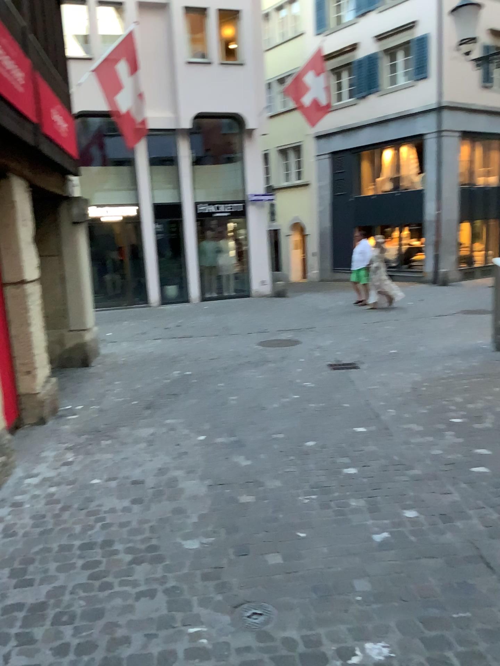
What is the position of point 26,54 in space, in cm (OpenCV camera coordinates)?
(-176, -215, 437)

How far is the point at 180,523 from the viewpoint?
9.72 feet

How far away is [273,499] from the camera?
10.6 ft

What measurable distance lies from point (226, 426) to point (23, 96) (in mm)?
3047

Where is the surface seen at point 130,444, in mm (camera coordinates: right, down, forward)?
(-911, 916, 4242)

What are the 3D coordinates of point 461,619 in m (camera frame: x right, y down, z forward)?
(0.81, 1.13, 2.12)

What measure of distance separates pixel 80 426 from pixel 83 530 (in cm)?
192

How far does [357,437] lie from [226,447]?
1.01 m

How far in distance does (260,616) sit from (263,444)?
1970 millimetres

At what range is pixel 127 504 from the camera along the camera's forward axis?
3209 mm

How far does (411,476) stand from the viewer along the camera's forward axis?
3.49 meters

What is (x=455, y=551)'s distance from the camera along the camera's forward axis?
8.55 ft

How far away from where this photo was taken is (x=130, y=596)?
2332 millimetres

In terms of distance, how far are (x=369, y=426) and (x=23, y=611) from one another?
2949 mm

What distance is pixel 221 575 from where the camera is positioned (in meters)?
2.47

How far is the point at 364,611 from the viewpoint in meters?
2.19

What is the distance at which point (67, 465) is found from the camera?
3867mm
